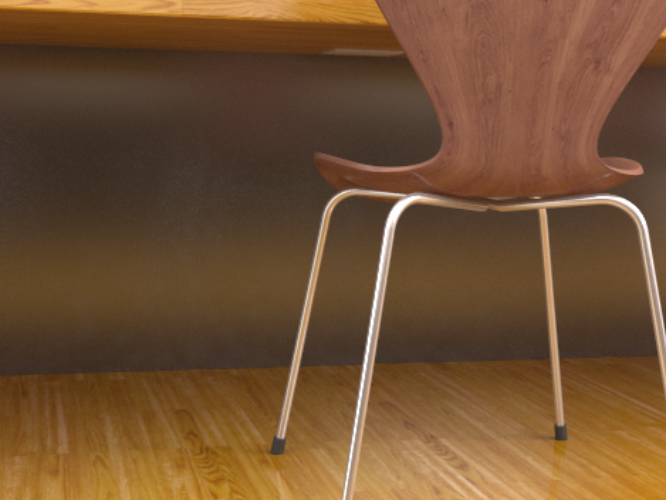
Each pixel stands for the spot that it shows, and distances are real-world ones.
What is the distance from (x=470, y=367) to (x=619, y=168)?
32.9 inches

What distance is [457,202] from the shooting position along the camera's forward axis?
4.67 ft

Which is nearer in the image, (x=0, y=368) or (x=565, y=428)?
(x=565, y=428)

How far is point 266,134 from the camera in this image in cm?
221

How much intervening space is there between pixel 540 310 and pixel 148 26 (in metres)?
1.07

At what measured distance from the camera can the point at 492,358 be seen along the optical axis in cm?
236

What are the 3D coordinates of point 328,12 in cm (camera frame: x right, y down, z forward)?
(0, -28, 148)

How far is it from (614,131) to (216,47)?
793mm

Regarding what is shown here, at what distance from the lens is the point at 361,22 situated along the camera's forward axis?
4.90 feet

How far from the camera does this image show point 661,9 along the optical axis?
4.52 ft

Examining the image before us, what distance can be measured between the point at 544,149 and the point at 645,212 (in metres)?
1.08

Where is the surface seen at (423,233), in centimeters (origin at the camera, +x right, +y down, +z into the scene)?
(17, -3, 230)

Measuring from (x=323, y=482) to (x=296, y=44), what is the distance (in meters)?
0.71

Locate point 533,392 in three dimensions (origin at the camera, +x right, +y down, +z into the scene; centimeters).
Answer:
(33, 24, 209)

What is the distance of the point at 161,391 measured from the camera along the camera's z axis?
2.05 metres

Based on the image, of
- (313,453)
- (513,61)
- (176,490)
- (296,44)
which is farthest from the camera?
(296,44)

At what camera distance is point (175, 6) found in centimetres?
144

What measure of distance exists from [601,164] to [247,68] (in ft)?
3.06

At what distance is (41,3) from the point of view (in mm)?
1407

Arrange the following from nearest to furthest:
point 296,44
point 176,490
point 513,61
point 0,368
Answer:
point 513,61 → point 176,490 → point 296,44 → point 0,368

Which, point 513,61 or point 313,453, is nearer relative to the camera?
point 513,61

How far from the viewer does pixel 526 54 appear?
1.34 m
